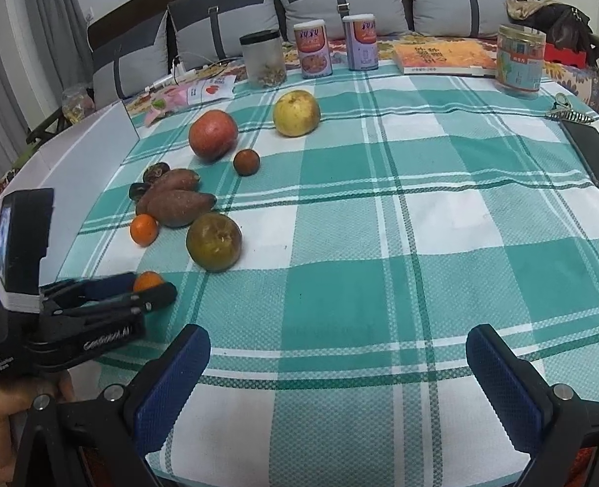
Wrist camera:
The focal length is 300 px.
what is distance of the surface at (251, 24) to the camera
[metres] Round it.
It's about 1.10 metres away.

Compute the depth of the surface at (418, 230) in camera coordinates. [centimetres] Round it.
Approximately 24 centimetres.

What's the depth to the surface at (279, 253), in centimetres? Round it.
About 26 centimetres.

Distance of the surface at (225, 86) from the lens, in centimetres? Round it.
That's 60 centimetres.

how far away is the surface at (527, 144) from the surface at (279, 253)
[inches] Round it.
Estimated: 13 inches.

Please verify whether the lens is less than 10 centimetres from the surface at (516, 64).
no

